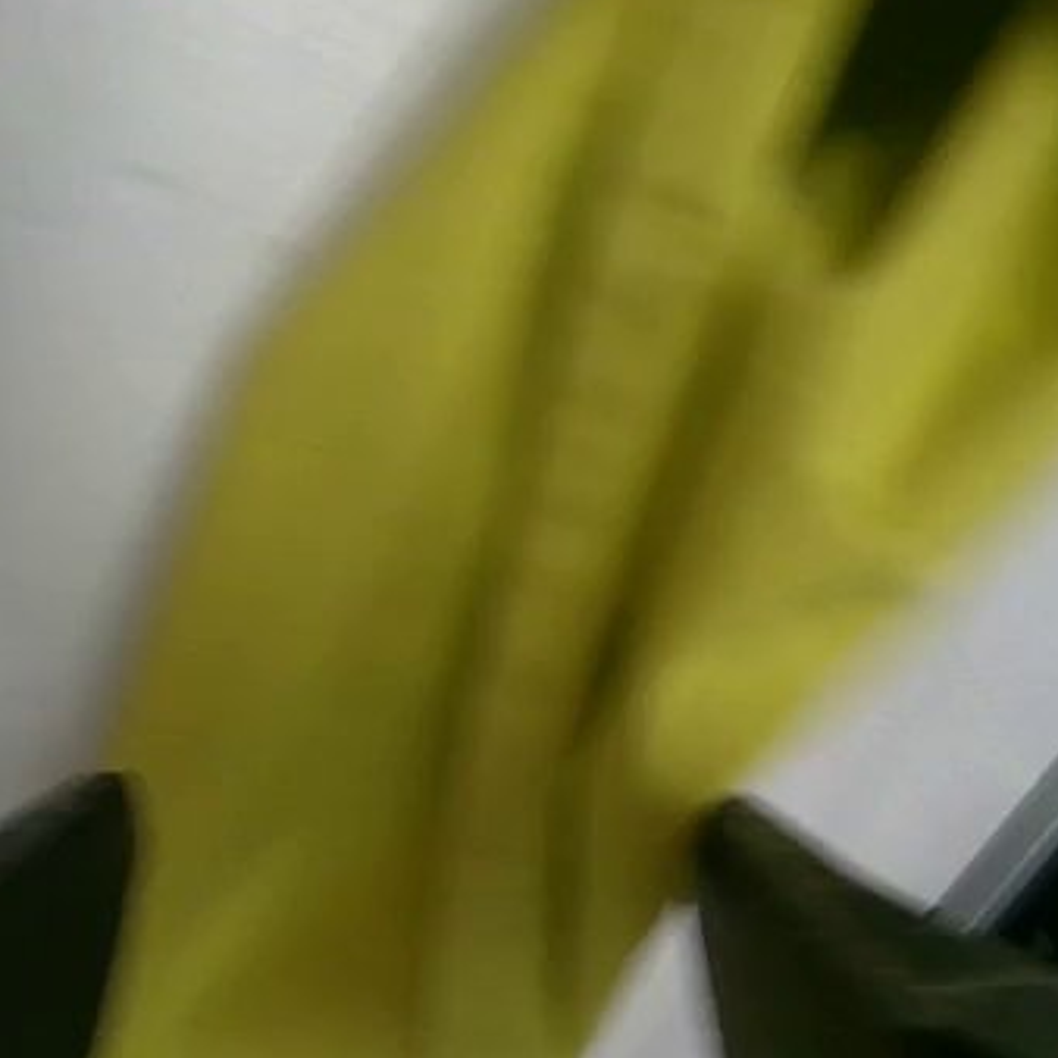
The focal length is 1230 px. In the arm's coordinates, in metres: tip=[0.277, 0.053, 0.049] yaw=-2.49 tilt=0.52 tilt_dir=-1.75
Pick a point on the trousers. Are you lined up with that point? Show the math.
Trousers: pixel (505, 630)
Spot straight below the gripper: (331, 692)
Offset right in the picture: about 0.023 m
Offset up in the picture: about 0.009 m
Picture right, in the arm's axes = (cos(yaw), sin(yaw)) = (cos(-2.49), sin(-2.49)) = (-0.795, -0.606)
Picture up, in the arm's axes = (-sin(yaw), cos(yaw)) = (0.606, -0.795)
Move = offset right * picture right + offset up * picture up = 0.023 * (-0.795, -0.606) + 0.009 * (0.606, -0.795) = (-0.013, -0.021) m
New position = tip + move = (0.277, 0.053) + (-0.013, -0.021) = (0.264, 0.032) m
Length of the move = sqrt((-0.013)^2 + (-0.021)^2) = 0.025 m
Lined up (within 0.02 m)? 0.025 >= 0.02, so no
